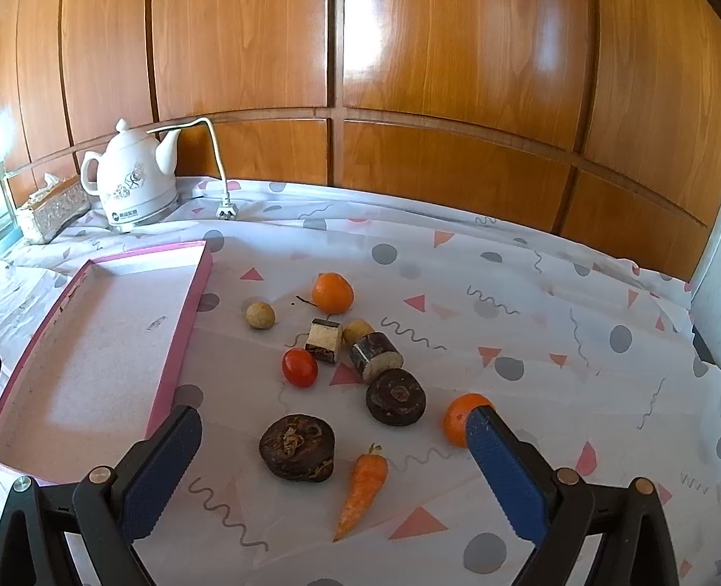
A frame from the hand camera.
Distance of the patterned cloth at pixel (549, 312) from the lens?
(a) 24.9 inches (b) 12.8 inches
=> (b) 12.8 inches
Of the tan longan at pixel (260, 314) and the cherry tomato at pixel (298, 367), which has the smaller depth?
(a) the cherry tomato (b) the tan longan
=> (a) the cherry tomato
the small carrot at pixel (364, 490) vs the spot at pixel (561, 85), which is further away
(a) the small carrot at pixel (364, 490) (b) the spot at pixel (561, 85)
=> (b) the spot at pixel (561, 85)
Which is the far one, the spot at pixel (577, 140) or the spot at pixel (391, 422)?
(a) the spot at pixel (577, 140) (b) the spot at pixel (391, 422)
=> (a) the spot at pixel (577, 140)
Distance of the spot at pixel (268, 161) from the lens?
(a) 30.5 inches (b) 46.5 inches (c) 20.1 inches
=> (c) 20.1 inches
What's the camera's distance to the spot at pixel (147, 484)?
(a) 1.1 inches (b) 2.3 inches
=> (b) 2.3 inches
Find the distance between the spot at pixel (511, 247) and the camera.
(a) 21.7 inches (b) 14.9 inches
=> (b) 14.9 inches
